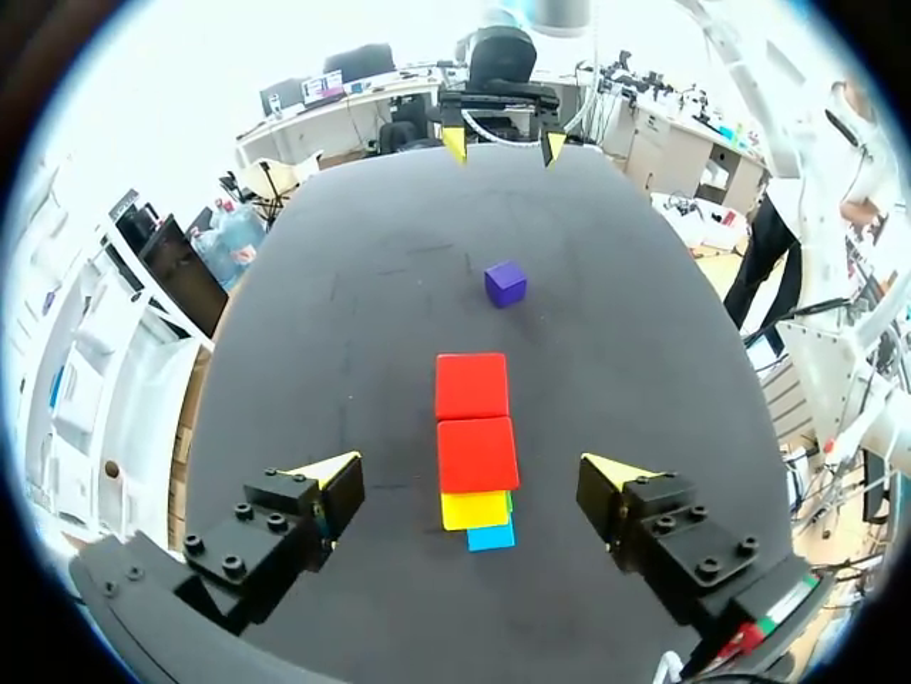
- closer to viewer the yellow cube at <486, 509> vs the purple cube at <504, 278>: the yellow cube
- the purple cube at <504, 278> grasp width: 4.0 centimeters
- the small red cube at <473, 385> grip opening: 3.1 centimeters
